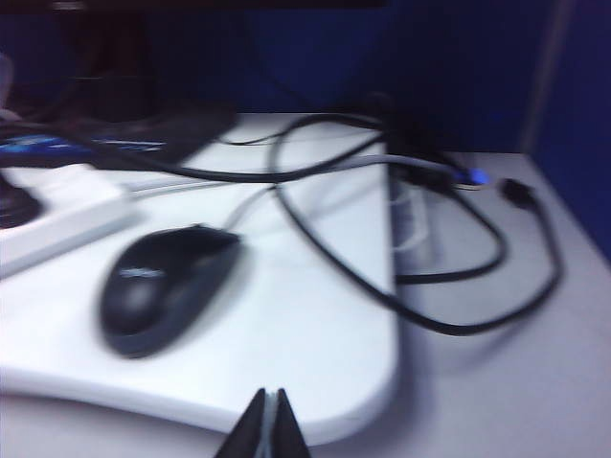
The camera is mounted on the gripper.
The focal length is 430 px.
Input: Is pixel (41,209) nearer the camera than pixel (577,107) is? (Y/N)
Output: Y
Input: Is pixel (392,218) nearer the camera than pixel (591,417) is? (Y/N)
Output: N
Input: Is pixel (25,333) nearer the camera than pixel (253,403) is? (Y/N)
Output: N
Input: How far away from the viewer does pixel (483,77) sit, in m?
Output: approximately 0.544 meters
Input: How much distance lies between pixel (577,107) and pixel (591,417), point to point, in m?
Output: approximately 0.336 meters
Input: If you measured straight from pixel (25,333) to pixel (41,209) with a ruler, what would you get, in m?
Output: approximately 0.097 meters
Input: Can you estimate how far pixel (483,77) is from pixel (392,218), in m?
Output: approximately 0.261 meters
